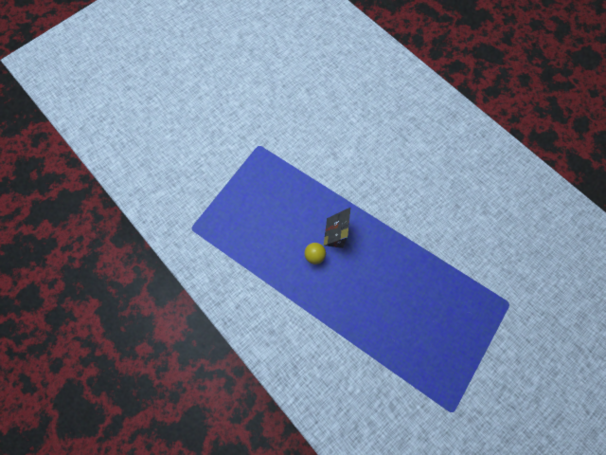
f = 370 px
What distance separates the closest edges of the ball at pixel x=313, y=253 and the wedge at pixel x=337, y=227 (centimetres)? 1.0
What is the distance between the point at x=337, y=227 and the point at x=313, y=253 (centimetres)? 6.3
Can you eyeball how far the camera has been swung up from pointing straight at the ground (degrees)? 17
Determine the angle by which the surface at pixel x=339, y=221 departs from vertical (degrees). 26
